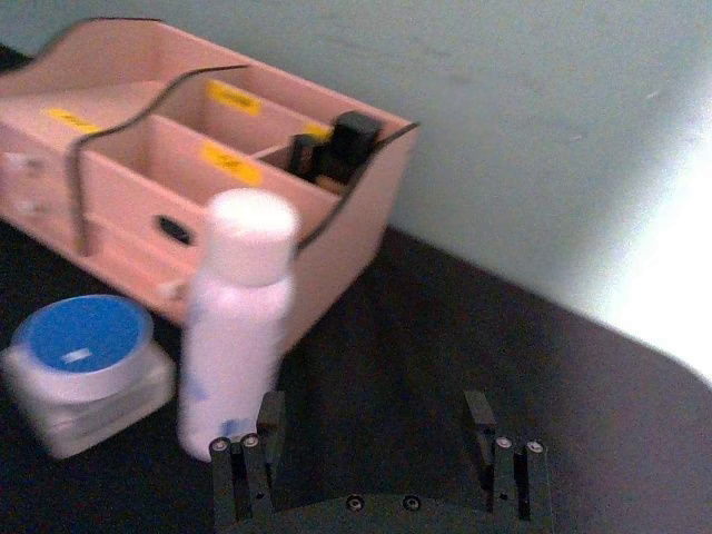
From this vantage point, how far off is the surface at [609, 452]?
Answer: 0.32 m
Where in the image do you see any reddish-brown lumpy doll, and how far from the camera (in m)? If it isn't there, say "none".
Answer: none
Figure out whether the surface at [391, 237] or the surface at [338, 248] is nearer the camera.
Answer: The surface at [338, 248]
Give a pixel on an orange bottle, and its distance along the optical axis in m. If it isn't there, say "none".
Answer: none
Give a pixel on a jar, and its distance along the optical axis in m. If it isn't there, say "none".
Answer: [88, 356], 0.21 m
